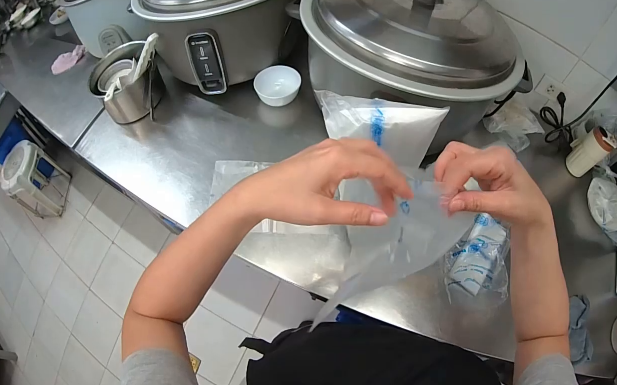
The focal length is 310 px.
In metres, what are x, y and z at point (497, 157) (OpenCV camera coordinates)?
(0.159, -0.029, 0.224)

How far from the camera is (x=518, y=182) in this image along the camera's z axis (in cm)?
21.9

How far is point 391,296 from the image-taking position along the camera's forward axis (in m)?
0.51

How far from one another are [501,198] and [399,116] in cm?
13.4

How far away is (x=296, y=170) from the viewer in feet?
0.76

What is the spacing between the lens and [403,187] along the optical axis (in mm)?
250

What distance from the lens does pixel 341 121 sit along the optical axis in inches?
12.77

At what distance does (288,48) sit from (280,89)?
103mm

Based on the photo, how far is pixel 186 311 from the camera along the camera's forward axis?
29.4 cm

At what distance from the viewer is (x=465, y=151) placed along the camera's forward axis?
0.26 meters

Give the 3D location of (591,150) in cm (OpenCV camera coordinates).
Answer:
(70.0, -10.3, 52.2)

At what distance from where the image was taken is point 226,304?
50.34 inches

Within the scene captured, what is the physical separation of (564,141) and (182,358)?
0.96 m

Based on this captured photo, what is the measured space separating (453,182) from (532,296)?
0.19 m

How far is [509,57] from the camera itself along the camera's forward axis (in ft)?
1.34

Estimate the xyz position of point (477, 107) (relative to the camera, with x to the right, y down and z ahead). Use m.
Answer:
(0.321, -0.164, 0.511)

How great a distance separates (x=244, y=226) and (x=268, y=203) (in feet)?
0.13
